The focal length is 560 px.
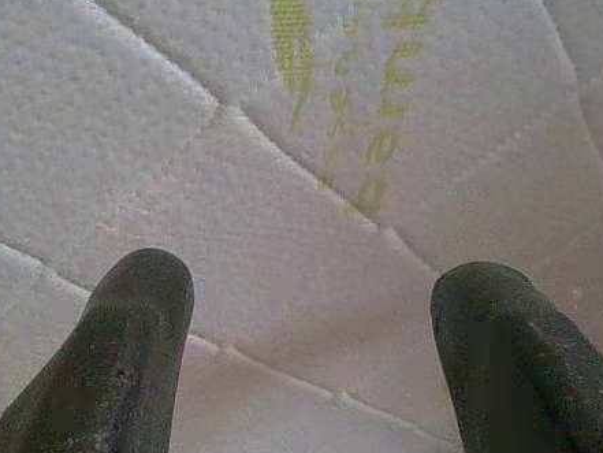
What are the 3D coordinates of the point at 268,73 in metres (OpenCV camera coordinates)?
(-0.011, -0.050, 0.183)

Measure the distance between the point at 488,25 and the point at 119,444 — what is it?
18.6 centimetres

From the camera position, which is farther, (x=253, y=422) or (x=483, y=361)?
(x=253, y=422)

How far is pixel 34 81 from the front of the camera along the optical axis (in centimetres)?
16.1

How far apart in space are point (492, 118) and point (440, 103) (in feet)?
0.09

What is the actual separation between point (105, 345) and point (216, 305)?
7.42 inches

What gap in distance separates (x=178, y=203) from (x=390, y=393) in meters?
0.23

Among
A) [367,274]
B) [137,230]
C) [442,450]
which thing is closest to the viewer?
[137,230]

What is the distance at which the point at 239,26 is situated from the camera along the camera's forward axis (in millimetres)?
169

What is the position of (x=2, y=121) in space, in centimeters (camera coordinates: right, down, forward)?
(-9.2, -3.2, 16.6)

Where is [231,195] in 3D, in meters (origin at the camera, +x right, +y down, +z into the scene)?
(-0.027, -0.012, 0.212)

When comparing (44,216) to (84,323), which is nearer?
(84,323)

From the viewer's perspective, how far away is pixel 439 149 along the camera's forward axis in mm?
229

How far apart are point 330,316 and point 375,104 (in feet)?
0.41

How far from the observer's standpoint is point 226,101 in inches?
7.26

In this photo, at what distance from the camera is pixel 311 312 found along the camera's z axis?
11.03 inches

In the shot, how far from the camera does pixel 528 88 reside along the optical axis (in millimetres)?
221

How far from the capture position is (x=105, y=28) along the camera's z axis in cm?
15.8

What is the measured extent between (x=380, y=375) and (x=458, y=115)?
0.631 ft

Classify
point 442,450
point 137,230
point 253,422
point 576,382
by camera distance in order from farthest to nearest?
1. point 442,450
2. point 253,422
3. point 137,230
4. point 576,382

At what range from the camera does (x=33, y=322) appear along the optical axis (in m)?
0.23

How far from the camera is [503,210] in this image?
0.27 metres

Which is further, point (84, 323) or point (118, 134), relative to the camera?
point (118, 134)
